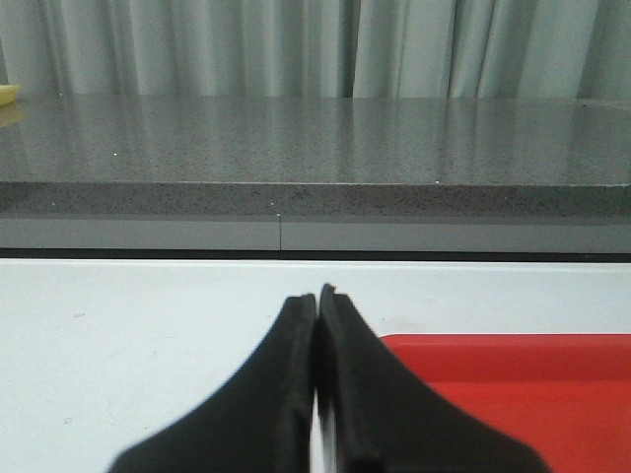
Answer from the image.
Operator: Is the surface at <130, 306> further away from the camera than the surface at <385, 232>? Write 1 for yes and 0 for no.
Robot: 0
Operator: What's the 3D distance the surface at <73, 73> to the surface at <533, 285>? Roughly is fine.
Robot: 42 in
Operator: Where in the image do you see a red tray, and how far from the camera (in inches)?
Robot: <513, 378>, 15 in
